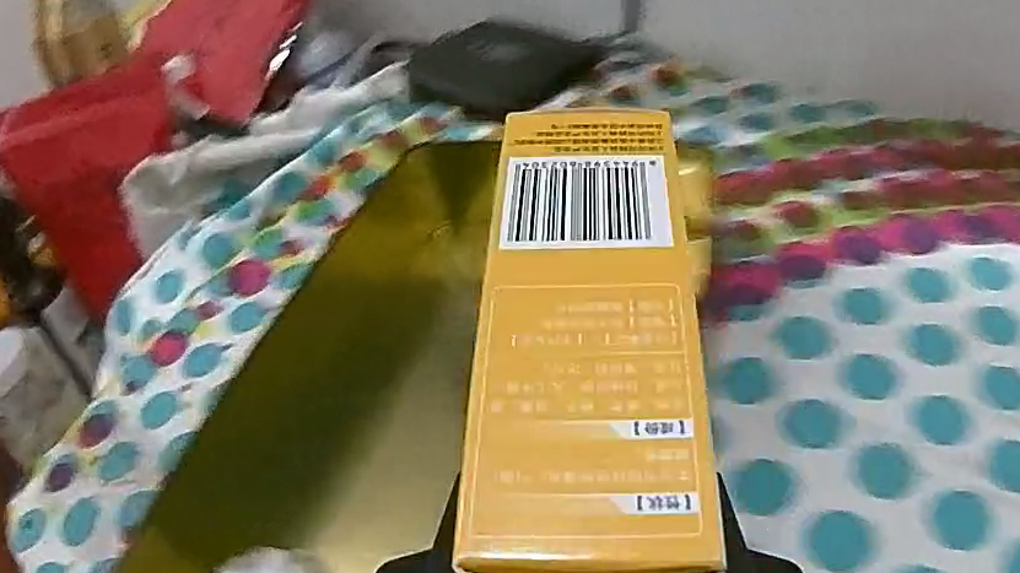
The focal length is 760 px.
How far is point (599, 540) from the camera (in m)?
0.082
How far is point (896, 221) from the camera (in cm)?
35.2
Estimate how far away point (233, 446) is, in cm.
24.5
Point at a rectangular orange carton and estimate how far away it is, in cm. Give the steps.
Pixel: (592, 378)
Edge pixels: (465, 407), (706, 392)
Size in the image = sqrt((706 - 465)**2 + (407 - 392)**2) = 241 px
Physical size ~ 3.1 cm
Depth = focal length * physical size / size in the image = 760 * 3.1 / 241 = 9.8 cm
